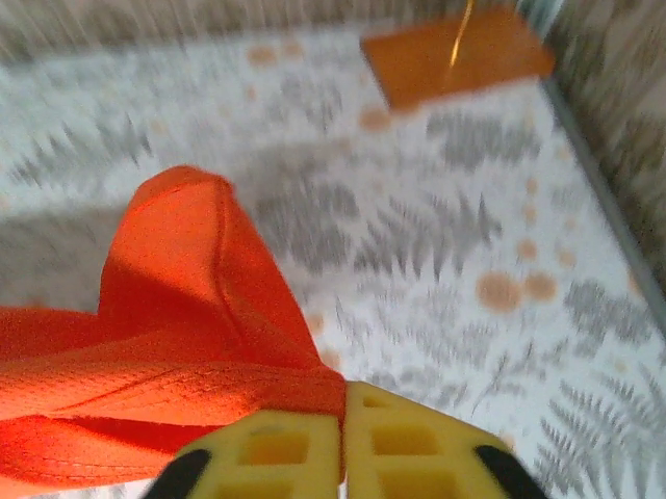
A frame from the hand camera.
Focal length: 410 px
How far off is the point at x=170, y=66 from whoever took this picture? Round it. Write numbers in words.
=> twenty inches
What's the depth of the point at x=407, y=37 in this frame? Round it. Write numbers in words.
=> twenty inches
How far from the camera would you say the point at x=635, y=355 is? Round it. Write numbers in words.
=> fourteen inches
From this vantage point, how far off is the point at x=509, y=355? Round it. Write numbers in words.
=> fourteen inches
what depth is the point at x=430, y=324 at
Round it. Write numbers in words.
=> fourteen inches
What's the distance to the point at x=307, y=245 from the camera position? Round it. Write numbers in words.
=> sixteen inches
